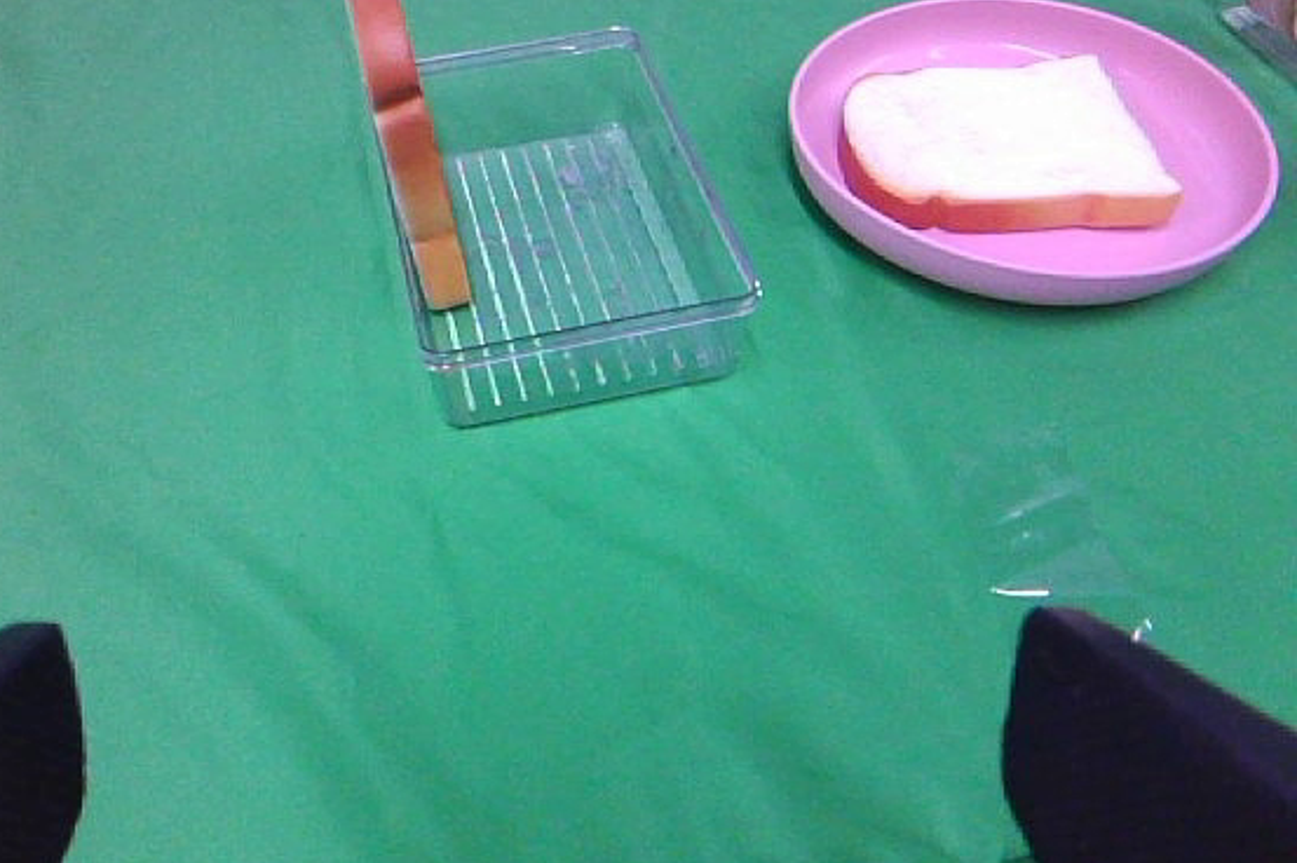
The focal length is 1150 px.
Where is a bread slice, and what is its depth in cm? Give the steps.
Position in the image: (1023, 148)
Opposite edges: (840, 149), (1147, 139)
Apparent span = sqrt((1147 - 840)^2 + (149 - 139)^2) = 307 px
Actual span ≈ 13.4 cm
Distance from the camera = focal length * actual span / apparent span = 1150 * 13.4 / 307 = 50.2 cm
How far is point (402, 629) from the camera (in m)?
0.40
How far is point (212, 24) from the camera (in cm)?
65.8
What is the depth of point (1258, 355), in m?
0.47
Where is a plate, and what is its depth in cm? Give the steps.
Position in the image: (1211, 137)
Opposite edges: (793, 150), (1274, 150)
Apparent span = 1274 - 793 = 481 px
Actual span ≈ 21.0 cm
Distance from the camera = focal length * actual span / apparent span = 1150 * 21.0 / 481 = 50.2 cm
